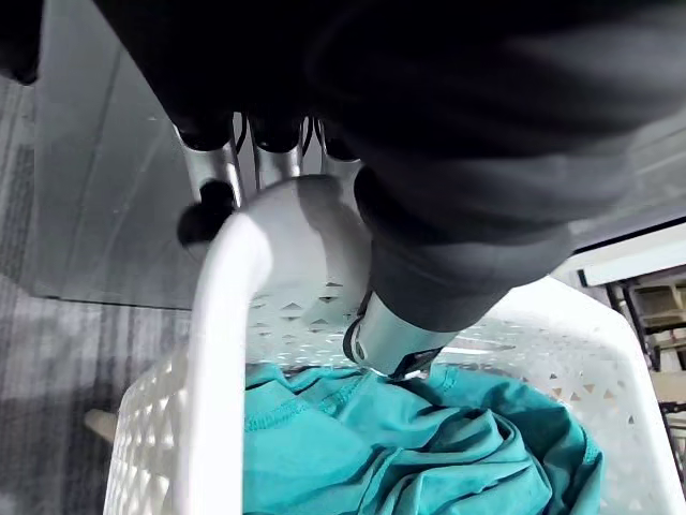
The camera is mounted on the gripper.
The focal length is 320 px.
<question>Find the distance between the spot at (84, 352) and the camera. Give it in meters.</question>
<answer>0.453 m</answer>
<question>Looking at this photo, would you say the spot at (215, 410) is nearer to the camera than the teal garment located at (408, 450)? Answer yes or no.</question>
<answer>yes</answer>
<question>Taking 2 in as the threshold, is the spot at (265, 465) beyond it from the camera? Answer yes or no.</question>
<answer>yes</answer>
